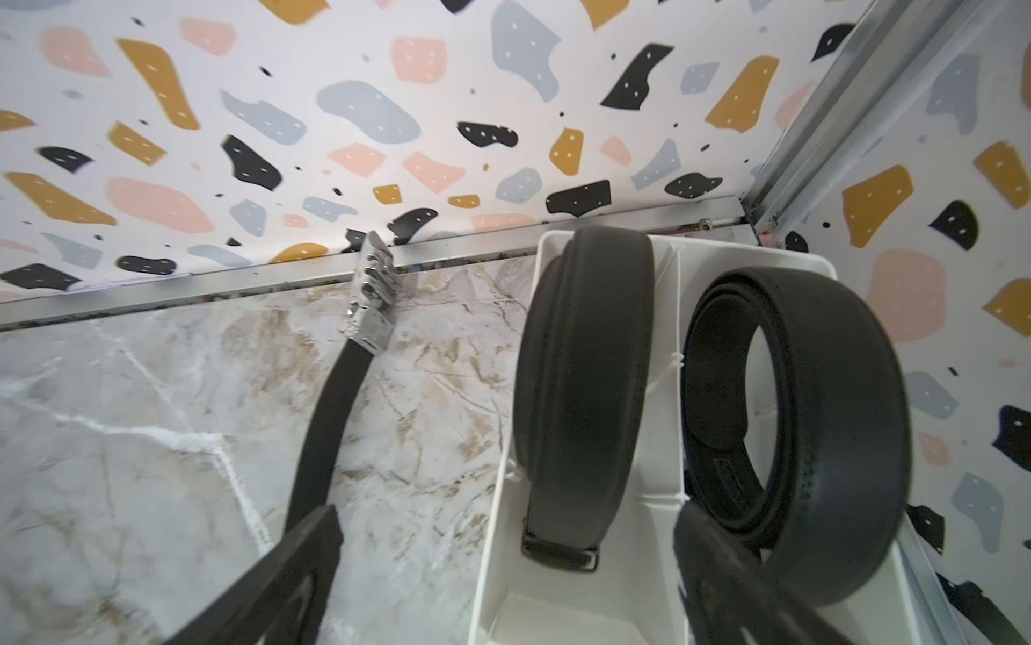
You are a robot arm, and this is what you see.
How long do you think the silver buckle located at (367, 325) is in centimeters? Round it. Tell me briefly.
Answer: I'd guess 8cm.
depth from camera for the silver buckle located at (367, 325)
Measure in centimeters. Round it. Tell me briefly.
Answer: 25cm or so.
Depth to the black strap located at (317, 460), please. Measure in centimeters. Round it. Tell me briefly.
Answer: Close to 23cm.
